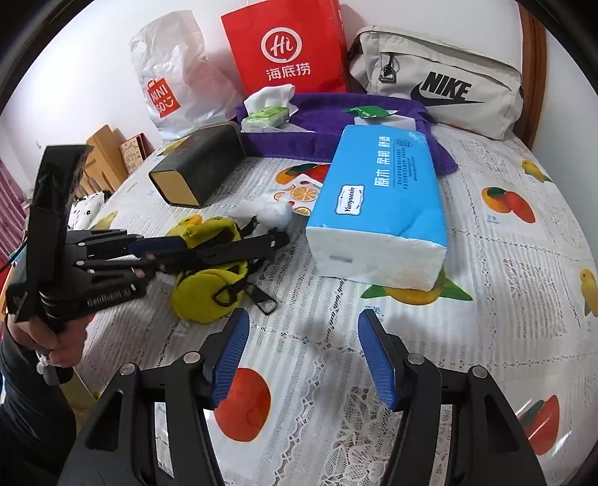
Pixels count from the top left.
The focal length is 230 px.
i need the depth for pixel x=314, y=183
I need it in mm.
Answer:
Roughly 243 millimeters from the viewpoint.
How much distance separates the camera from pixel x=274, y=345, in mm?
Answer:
The depth is 149 millimeters.
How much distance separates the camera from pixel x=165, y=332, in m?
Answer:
The depth is 0.165 meters.
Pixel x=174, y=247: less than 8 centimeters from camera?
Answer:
Nope
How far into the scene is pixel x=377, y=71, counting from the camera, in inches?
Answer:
Roughly 12.5 inches.
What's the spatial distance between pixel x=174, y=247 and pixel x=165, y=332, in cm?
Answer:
Estimated: 7.5 centimeters.
